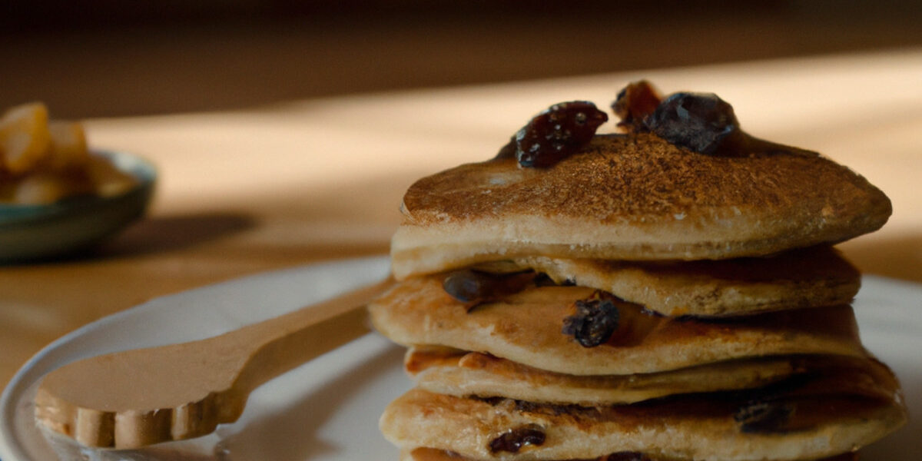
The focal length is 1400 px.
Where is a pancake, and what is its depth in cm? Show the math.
Location: (631, 207)
Opposite edges: (406, 217), (885, 195)
Size in pixels = √((885 - 406)² + (217 - 195)²) = 480 px
Actual size ≈ 8.8 cm
Depth = focal length × actual size / size in pixels = 1400 × 8.8 / 480 = 25.7 cm
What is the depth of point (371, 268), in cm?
38.0
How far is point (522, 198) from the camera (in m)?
0.261
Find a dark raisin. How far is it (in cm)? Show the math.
Location: (696, 123)
Opposite edges: (646, 117), (741, 132)
Size in pixels = √((741 - 646)² + (132 - 117)²) = 96 px
Actual size ≈ 1.9 cm
Depth = focal length × actual size / size in pixels = 1400 × 1.9 / 96 = 27.7 cm
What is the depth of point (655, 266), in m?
0.258
